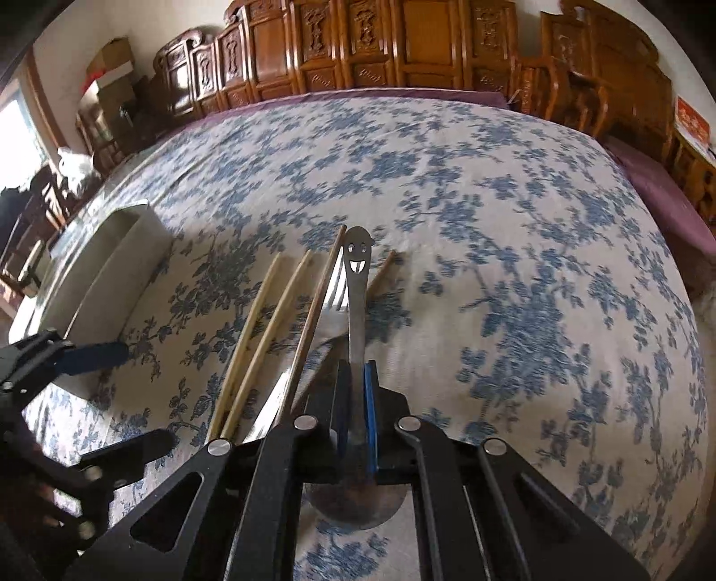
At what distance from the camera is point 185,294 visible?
7.86 inches

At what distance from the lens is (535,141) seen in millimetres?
280

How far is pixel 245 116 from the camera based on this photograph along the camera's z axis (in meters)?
0.493

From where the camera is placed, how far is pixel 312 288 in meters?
0.183

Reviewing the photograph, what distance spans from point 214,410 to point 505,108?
3.250ft

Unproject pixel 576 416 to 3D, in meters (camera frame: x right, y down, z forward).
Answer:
(0.125, 0.065, 0.109)

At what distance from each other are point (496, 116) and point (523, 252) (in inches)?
13.06

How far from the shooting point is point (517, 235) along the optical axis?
0.186 m

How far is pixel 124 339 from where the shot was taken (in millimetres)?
184

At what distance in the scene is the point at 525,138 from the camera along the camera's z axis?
285 millimetres

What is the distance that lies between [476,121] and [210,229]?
1.280 ft

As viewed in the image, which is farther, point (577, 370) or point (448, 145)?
point (448, 145)

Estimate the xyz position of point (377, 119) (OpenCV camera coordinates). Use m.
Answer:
(0.032, -0.272, 0.345)

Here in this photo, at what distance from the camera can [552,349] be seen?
0.134 m

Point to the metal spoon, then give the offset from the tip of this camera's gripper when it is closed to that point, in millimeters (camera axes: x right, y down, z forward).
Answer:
(357, 286), offset (-1, -45, 33)

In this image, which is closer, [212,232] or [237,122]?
[212,232]

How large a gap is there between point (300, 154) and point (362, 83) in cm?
91.6

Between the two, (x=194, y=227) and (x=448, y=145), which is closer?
(x=194, y=227)

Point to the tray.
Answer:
(112, 264)
